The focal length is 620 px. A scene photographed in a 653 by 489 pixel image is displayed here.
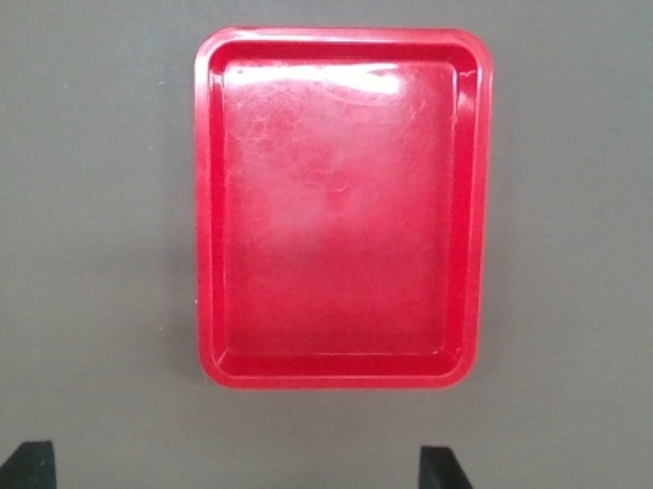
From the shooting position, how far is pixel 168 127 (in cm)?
57.0

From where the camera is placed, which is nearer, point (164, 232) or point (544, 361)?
point (164, 232)

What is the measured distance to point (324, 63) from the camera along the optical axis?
0.57 meters

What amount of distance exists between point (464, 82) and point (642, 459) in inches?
17.16

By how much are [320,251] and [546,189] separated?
8.88 inches

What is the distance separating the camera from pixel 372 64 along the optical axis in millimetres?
573

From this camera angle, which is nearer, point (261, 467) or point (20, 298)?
point (20, 298)

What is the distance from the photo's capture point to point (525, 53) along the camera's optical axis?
1.920 ft

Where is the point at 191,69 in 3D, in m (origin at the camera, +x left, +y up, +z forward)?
(0.125, 0.162, 0.563)

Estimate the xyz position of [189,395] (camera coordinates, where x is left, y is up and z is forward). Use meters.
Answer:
(0.138, -0.152, 0.618)

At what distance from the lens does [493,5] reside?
1.886 feet

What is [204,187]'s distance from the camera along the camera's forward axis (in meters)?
0.55

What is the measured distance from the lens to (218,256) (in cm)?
58.1

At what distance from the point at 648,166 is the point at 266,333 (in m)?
0.40

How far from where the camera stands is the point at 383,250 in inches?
23.87

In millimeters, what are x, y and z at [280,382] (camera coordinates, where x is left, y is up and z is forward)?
(44, -132, 593)

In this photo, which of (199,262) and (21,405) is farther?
(21,405)

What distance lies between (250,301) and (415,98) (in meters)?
0.25

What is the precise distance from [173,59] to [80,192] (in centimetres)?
15.3

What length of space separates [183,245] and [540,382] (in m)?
0.39

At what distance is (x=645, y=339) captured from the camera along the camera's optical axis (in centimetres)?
64.6
